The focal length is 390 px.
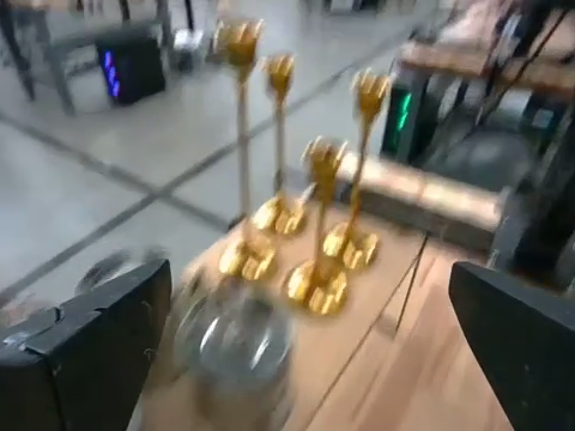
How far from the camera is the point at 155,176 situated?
225.8 centimetres

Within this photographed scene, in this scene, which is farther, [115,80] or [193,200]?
[115,80]

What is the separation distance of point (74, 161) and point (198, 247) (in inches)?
49.27

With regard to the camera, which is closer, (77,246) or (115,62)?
(77,246)

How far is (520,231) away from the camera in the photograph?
68.6 centimetres

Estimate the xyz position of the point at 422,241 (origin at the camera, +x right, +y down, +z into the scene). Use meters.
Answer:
(0.249, 0.048, 0.723)

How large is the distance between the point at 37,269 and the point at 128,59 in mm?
1905

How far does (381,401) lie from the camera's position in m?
0.476

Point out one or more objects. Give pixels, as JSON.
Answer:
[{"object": "holders", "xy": [316, 287]}]

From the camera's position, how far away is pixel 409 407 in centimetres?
46.9

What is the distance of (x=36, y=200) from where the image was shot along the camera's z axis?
2078mm

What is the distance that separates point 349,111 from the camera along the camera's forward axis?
3.029m

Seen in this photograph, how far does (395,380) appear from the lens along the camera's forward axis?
19.68 inches

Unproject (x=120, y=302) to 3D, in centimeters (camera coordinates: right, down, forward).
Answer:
(-3.5, 1.8, 7.9)

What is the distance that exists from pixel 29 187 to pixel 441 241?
2315 mm

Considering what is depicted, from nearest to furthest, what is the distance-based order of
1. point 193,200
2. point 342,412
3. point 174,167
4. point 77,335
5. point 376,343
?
point 77,335
point 342,412
point 376,343
point 193,200
point 174,167

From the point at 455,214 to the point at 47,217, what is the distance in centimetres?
196.7

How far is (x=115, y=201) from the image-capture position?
2069 mm
